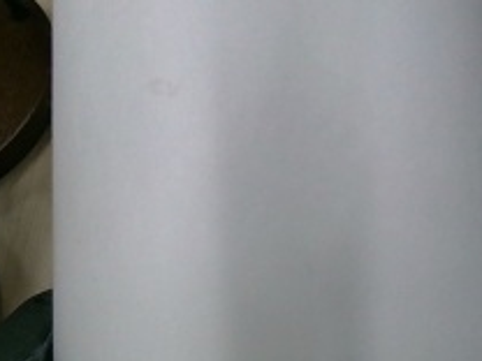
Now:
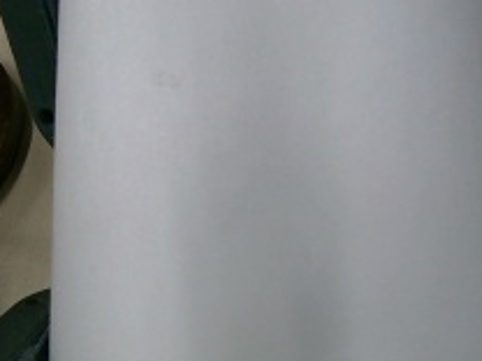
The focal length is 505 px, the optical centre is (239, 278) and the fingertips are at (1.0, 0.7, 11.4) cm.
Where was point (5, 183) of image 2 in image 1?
[46, 132]
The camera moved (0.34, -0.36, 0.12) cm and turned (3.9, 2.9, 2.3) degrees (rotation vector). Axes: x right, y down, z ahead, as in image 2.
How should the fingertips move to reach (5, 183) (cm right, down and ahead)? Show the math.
In image 1: (46, 132)
Lens distortion: small
Without the rotation = (46, 132) rotated by (-3.9, -2.9, -2.3) degrees = (15, 174)
Parallax in x = 15 − 5 = 10 px
Pixels from centre = 15 − 239 = -224 px
Depth = (focal length × move right − pixels from centre × move ahead) / parallax = (505 × 0.34 − (-224) × 0.12) / 10 = (171.7 − (-26.88)) / 10 = 198.58 / 10 = 19.9 cm
Right of the camera = (x − centre x) × depth / focal length = (5 − 239) × 19.9 / 505 = -9.2 cm
Down from the camera = (y − centre y) × depth / focal length = (183 − 278) × 19.9 / 505 = -3.7 cm
Offset = (right, down, depth) − fingertips = (-9.2, -3.7, 19.9) − (1.0, 0.7, 11.4) = (-10.2, -4.4, 8.5) cm
If I closed now, would that point be between the fingertips? no
